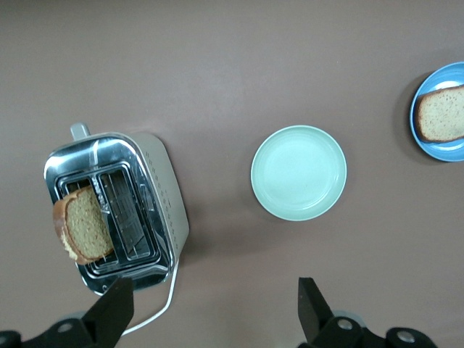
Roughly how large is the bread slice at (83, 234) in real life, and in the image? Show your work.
Actual size: about 10.2 cm
Edge pixels: (68, 194), (93, 261)
Size in the image = sqrt((93 - 68)^2 + (261 - 194)^2) = 72 px
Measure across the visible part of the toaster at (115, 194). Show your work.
Actual size: about 24.3 cm
Edge pixels: (96, 135), (145, 287)
Size in the image = sqrt((145 - 96)^2 + (287 - 135)^2) = 160 px
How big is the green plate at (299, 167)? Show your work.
Actual size: about 19.8 cm
Edge pixels: (298, 125), (298, 220)
Size in the image = 220 - 125 = 95 px
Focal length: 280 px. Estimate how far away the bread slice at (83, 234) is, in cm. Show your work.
Depth = focal length * actual size / size in the image = 280 * 10.2 / 72 = 39.7 cm
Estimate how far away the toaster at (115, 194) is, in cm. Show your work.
Depth = focal length * actual size / size in the image = 280 * 24.3 / 160 = 42.5 cm
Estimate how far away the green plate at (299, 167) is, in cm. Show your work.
Depth = focal length * actual size / size in the image = 280 * 19.8 / 95 = 58.4 cm
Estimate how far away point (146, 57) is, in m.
0.556
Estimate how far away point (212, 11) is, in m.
0.544
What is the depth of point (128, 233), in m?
0.441
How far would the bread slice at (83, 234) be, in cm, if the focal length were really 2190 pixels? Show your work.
Depth = focal length * actual size / size in the image = 2190 * 10.2 / 72 = 310.2 cm
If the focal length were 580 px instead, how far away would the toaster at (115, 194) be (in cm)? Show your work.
Depth = focal length * actual size / size in the image = 580 * 24.3 / 160 = 88.1 cm
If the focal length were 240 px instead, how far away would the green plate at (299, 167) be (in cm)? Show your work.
Depth = focal length * actual size / size in the image = 240 * 19.8 / 95 = 50.0 cm
